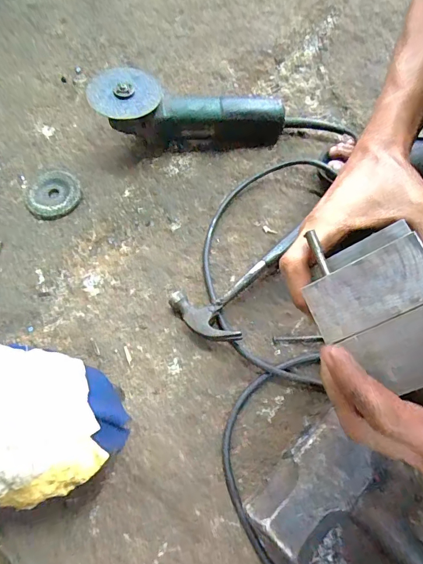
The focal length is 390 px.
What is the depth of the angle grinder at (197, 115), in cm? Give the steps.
Edge pixels: (85, 92), (281, 134)
Actual size ~ 31.3 cm
Apparent size = sqrt((281 - 85)**2 + (134 - 92)**2) = 200 px
Depth = focal length * actual size / apparent size = 390 * 31.3 / 200 = 61.0 cm
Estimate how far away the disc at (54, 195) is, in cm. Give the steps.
Edge pixels: (26, 195), (82, 195)
Actual size ~ 8.3 cm
Apparent size = 82 - 26 = 56 px
Depth = focal length * actual size / apparent size = 390 * 8.3 / 56 = 57.8 cm
